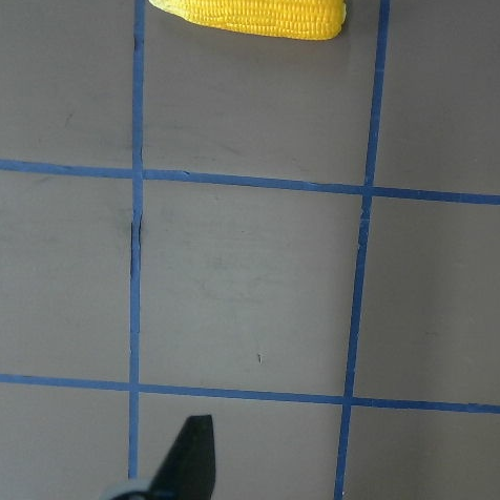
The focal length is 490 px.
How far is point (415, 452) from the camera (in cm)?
56.4
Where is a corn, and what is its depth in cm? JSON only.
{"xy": [299, 17], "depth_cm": 44.0}
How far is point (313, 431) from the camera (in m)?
0.56
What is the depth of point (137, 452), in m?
0.56
